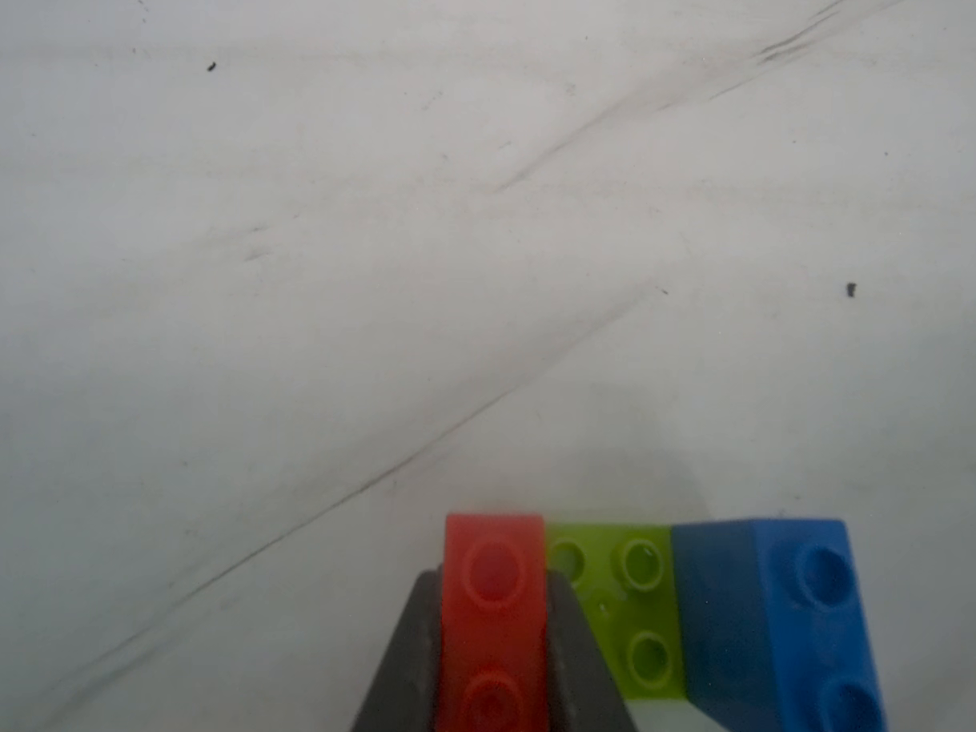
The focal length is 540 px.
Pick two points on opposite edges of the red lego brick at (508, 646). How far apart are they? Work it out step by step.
Physical span ~ 1.4 cm
Opposite edges: (442, 645), (545, 647)
Span in the image = sqrt((545 - 442)**2 + (647 - 645)**2) = 103 px
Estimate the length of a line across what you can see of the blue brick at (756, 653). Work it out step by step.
Physical span ~ 3.1 cm
Opposite edges: (684, 661), (868, 641)
Span in the image = sqrt((868 - 684)**2 + (661 - 641)**2) = 185 px
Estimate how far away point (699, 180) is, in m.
0.163
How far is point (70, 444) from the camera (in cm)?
12.7
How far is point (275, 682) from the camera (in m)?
0.113
